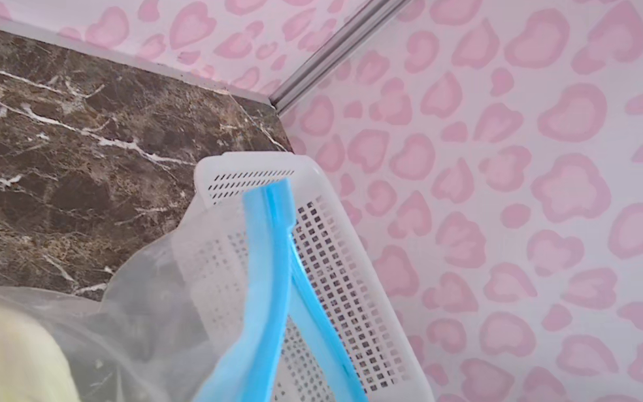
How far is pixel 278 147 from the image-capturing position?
80.4 centimetres

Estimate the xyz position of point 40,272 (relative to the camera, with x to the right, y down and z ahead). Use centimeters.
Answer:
(-24.1, 5.5, 32.9)

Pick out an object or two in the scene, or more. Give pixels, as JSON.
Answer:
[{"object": "blue zipper", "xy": [266, 291]}]

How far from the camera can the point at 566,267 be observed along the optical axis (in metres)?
0.737

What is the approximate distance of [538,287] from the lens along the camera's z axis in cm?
74.9

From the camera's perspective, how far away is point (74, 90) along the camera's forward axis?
1.535 feet

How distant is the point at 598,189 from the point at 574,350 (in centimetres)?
21.1

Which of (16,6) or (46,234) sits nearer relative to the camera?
(46,234)

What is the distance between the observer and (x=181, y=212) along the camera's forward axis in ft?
1.708

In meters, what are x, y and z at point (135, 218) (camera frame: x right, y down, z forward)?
(-0.203, 0.016, 0.451)

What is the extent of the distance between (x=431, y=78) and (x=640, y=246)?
354 mm

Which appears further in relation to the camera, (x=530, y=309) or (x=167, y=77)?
(x=530, y=309)

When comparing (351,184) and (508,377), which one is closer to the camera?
(508,377)

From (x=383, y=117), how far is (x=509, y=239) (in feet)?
0.891

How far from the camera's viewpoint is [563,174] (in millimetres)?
741

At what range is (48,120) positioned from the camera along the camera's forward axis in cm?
41.7

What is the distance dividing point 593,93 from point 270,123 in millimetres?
445

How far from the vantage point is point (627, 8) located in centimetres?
71.6
